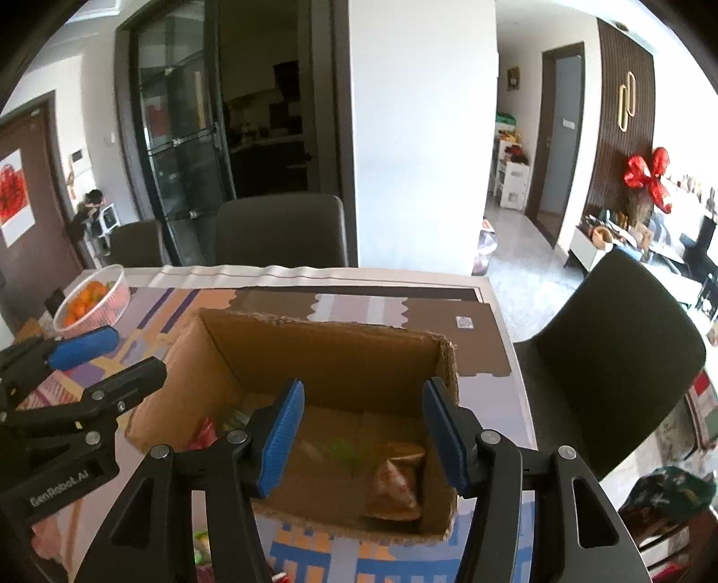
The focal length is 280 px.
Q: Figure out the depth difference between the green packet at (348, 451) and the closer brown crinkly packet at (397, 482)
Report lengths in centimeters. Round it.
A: 7 centimeters
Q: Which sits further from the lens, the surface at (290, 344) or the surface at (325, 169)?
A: The surface at (325, 169)
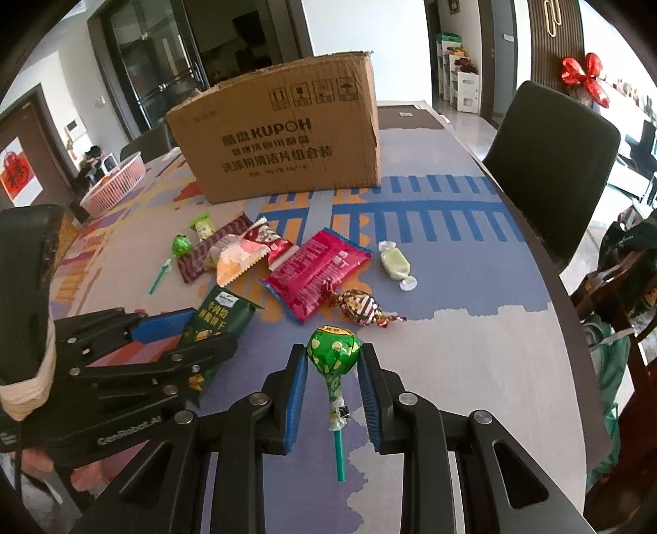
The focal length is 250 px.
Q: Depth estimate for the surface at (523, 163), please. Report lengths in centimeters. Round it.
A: 47 centimeters
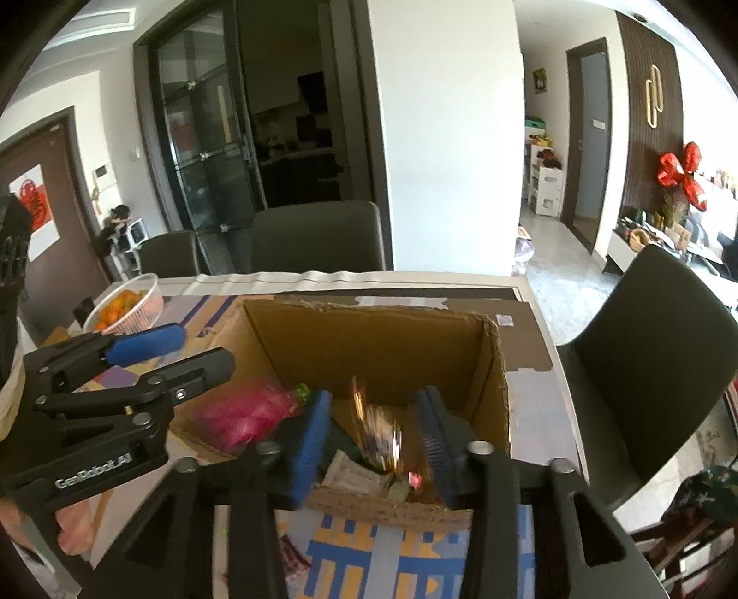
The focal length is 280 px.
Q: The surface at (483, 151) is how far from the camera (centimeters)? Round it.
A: 98 centimeters
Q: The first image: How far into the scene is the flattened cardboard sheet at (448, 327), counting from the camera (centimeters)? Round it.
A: 43 centimeters
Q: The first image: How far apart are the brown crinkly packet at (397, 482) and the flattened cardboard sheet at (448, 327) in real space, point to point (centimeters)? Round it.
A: 28 centimeters
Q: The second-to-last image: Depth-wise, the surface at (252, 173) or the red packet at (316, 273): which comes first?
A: The red packet at (316, 273)
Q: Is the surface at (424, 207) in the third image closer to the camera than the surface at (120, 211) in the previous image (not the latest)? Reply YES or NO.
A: NO
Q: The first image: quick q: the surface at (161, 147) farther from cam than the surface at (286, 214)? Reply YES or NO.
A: YES
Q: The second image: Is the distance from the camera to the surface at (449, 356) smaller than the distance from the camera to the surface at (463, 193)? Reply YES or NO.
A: YES
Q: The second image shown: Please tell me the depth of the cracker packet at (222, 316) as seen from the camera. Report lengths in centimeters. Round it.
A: 16 centimeters
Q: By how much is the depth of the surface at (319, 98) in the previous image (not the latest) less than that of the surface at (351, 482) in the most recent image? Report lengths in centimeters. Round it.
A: 5 centimeters
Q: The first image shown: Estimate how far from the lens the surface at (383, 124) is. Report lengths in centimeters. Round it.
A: 96 centimeters
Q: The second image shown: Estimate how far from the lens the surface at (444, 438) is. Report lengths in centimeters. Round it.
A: 6 centimeters
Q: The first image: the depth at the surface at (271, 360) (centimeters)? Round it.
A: 26 centimeters
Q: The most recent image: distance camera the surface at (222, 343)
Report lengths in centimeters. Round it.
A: 23 centimeters
